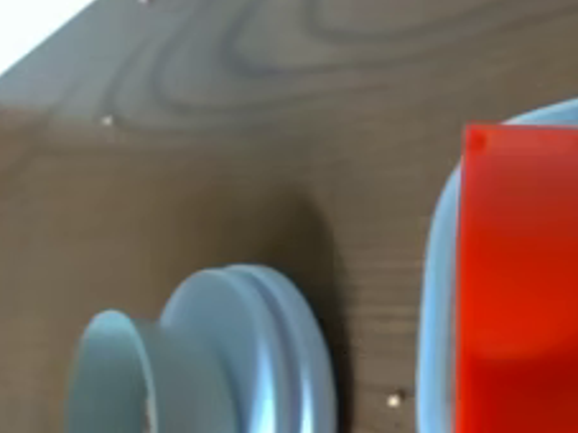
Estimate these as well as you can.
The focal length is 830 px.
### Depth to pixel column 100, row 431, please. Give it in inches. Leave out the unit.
17.8

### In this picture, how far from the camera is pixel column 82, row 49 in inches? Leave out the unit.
30.6

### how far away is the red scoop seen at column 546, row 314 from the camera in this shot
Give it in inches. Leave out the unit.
4.2

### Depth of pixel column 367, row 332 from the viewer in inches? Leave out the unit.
14.7

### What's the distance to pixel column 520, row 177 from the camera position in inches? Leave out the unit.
4.6

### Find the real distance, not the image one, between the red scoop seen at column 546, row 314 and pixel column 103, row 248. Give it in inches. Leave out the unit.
23.4

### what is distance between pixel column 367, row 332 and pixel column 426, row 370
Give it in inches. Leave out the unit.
5.8

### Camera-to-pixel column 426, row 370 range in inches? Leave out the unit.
8.9

